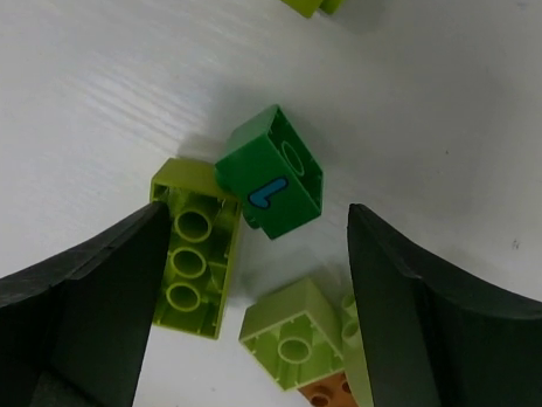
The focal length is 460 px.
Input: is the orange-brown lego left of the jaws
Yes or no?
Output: no
